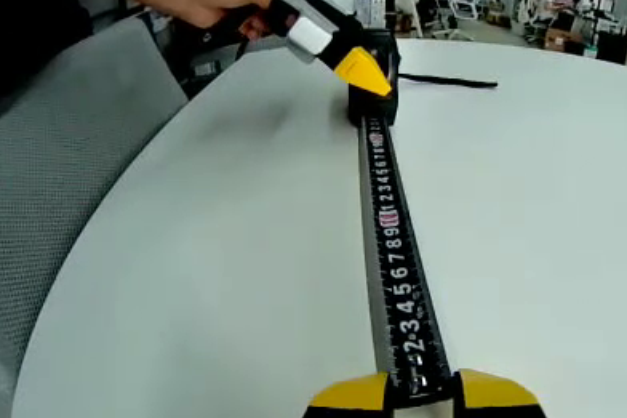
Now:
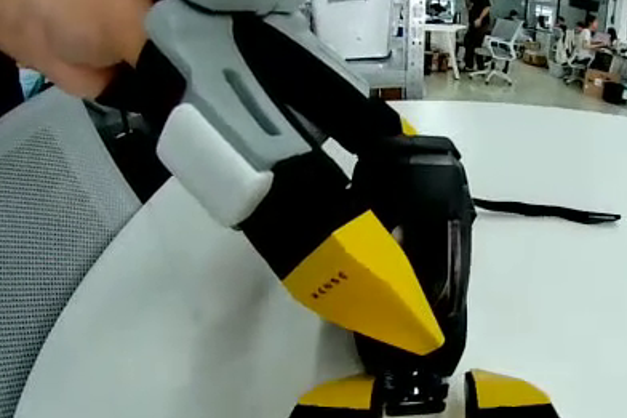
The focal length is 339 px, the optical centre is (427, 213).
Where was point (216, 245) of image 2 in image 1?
[257, 104]
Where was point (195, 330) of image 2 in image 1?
[253, 130]
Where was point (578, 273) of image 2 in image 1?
[463, 105]
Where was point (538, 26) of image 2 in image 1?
out of view
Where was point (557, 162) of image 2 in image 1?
[469, 68]
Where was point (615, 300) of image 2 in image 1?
[483, 114]
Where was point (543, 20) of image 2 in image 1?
out of view
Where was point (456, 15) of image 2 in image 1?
out of view
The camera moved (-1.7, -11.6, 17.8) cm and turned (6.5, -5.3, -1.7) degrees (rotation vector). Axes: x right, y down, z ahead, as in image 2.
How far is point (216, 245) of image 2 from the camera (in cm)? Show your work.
Match in image 1: (257, 104)
Lens distortion: too large to triangulate
Depth by eye: about 20.5 cm
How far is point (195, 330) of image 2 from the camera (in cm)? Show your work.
Match in image 1: (253, 130)
Lens distortion: too large to triangulate
Depth by eye: about 14.4 cm
